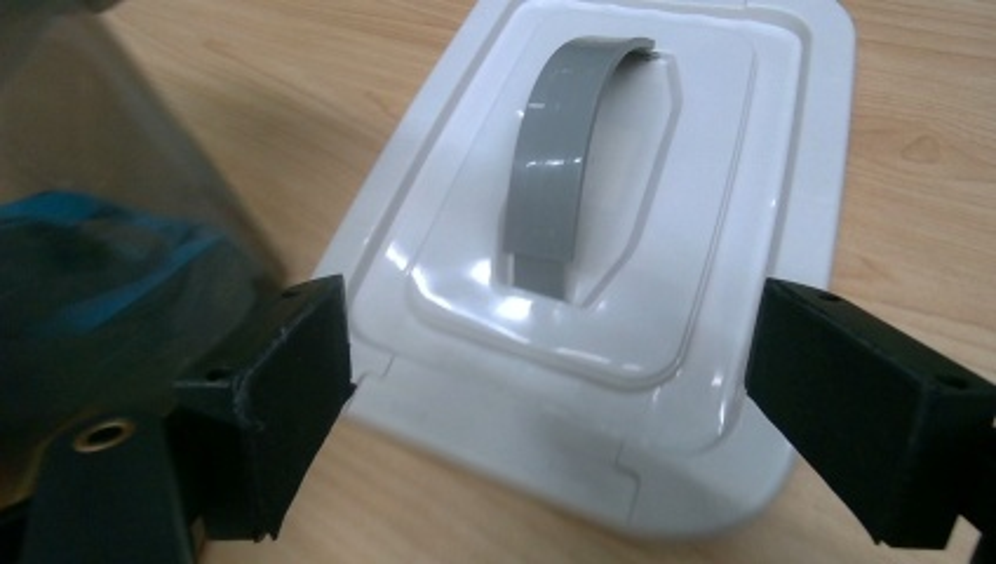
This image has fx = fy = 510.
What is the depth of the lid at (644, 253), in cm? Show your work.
Physical span ≈ 17.2 cm
Edge pixels: (350, 210), (826, 280)
Span in pixels = sqrt((826 - 350)^2 + (280 - 210)^2) = 481 px
Distance from the camera = focal length * physical span / span in pixels = 510 * 17.2 / 481 = 18.2 cm
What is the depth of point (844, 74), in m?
0.200
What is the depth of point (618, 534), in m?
0.148
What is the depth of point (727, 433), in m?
0.157
